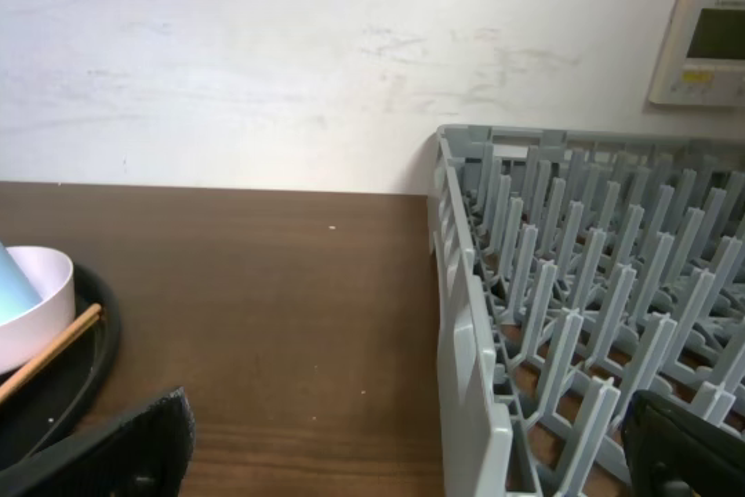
Question: If you stood behind the camera looking the way it points, which hand would be on the side of the light blue cup at (2, 296): left or right?
1) right 2) left
Answer: 2) left

Question: With the least rotation, the arm should get the black tray at (17, 432) off the edge of the image. Should the camera yaw left or right?
1) left 2) right
Answer: 2) right

Question: Suppose the image were accidentally flipped top-to-bottom. On which side of centre would the black tray at (17, 432) then be, right or left?
1) right 2) left
Answer: 2) left

